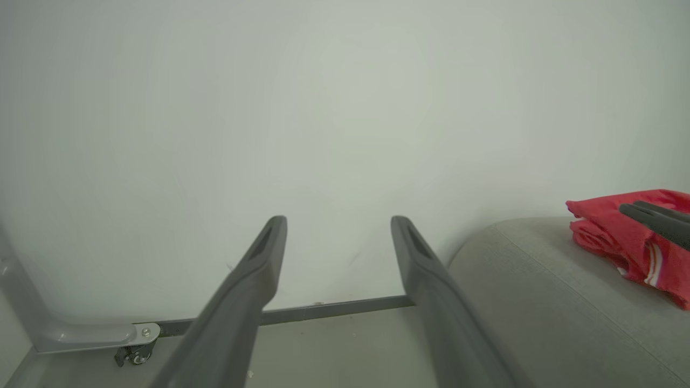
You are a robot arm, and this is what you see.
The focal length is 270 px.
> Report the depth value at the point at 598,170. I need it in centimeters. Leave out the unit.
67.5
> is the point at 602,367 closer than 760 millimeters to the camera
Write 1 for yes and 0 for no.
1
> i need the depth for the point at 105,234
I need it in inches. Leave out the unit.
16.1
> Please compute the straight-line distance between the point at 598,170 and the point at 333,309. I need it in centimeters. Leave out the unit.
78.2
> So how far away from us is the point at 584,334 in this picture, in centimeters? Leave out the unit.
37.5
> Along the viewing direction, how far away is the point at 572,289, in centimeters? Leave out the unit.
41.1
